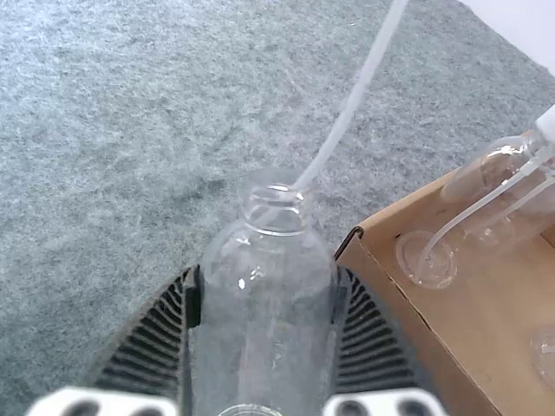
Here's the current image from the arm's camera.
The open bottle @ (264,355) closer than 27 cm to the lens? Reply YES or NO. YES.
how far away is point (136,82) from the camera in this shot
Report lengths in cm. Approximately 31.2 cm.
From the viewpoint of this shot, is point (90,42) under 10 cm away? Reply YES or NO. NO.
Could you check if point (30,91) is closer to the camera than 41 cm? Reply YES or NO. YES.
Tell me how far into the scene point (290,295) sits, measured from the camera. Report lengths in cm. Approximately 12.5 cm.
